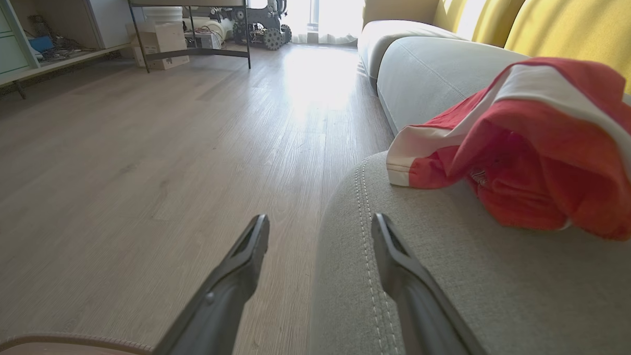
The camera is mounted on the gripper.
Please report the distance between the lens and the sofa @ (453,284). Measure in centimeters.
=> 16.4 cm
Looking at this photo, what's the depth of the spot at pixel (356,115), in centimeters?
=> 136.7 cm
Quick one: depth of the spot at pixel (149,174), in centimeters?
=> 86.1 cm
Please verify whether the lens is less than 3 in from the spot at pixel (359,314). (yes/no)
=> No
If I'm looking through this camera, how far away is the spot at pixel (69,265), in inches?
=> 22.0 in
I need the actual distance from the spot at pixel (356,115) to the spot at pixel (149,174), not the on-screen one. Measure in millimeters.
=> 969 mm
